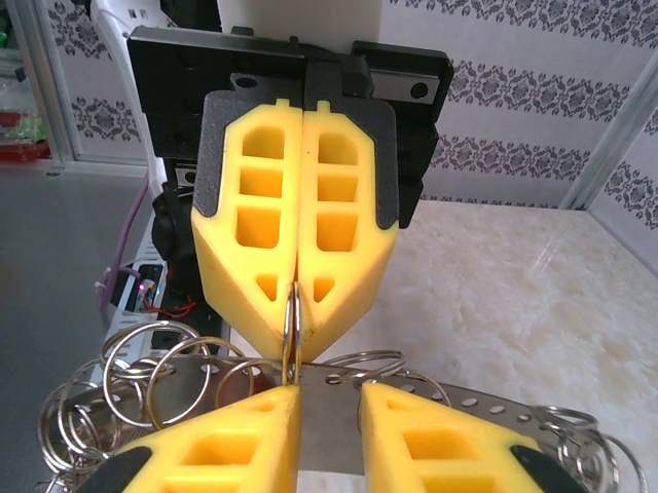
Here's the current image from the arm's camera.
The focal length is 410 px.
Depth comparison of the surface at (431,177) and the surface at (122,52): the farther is the surface at (431,177).
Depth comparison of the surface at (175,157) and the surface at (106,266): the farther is the surface at (106,266).
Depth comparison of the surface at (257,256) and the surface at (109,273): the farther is the surface at (109,273).
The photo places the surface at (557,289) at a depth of 0.617 meters.
